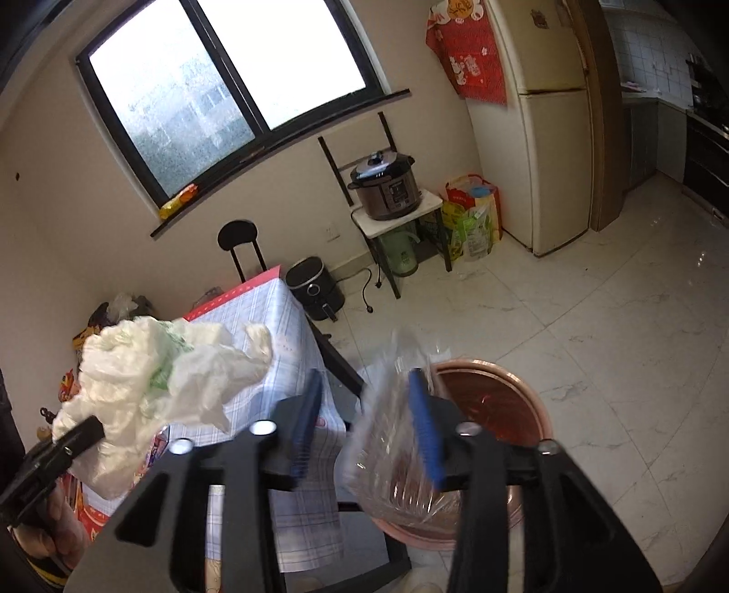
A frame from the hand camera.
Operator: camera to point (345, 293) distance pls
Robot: roughly 1670 millimeters
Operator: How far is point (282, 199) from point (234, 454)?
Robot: roughly 1482 millimeters
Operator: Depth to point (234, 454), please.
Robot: roughly 65 millimeters
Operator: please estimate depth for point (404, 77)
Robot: roughly 1097 millimeters
